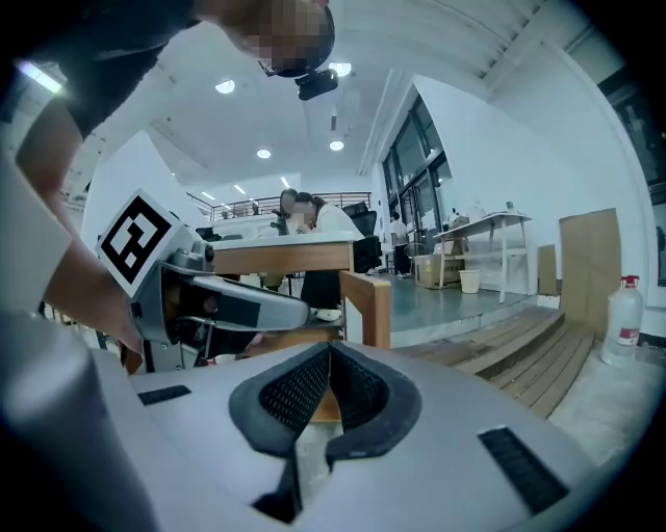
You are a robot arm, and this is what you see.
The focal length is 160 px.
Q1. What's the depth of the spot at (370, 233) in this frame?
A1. 1.67 m

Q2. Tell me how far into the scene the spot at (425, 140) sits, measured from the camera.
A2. 2.94 m

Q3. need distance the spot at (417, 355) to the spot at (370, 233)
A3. 1.28 m

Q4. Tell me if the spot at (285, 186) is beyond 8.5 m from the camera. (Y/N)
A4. N

